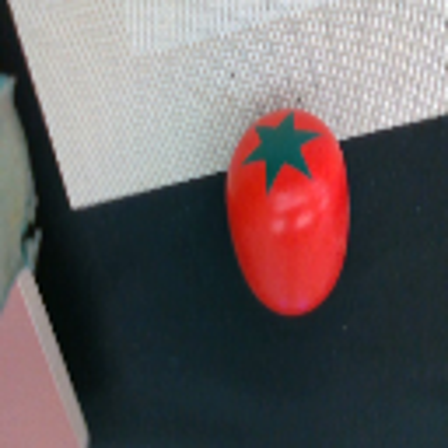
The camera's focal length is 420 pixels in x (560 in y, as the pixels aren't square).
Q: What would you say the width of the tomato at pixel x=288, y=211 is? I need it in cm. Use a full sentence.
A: From the image, the width of the tomato at pixel x=288, y=211 is estimated at 4.7 centimetres.
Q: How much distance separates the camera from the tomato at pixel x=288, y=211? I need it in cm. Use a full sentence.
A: Relative to the camera, the tomato at pixel x=288, y=211 sits at a depth of 16.1 centimetres.
